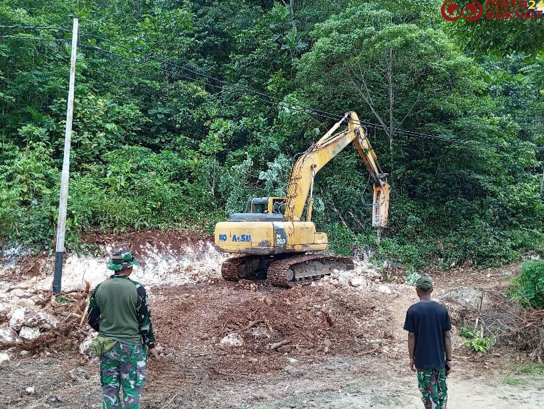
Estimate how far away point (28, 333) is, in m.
7.348
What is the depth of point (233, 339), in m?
7.621
